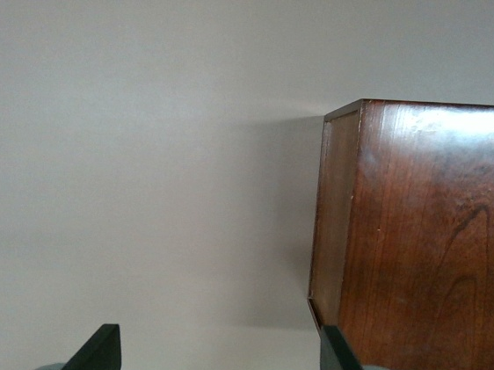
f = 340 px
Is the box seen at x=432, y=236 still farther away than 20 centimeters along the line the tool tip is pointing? yes
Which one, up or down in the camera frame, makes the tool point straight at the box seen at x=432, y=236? up
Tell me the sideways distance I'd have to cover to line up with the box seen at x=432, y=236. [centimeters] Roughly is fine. 24 centimeters right
